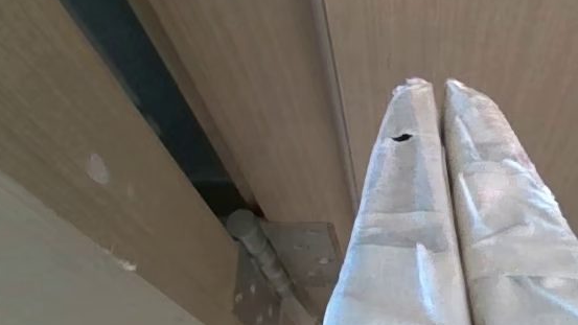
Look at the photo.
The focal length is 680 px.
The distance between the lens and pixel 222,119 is 12.3 inches.
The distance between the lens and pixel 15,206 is 8.9 inches.
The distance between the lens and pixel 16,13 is 8.0 inches.
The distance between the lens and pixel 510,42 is 8.4 inches.
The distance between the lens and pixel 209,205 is 15.2 inches.
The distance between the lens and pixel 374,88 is 9.8 inches.
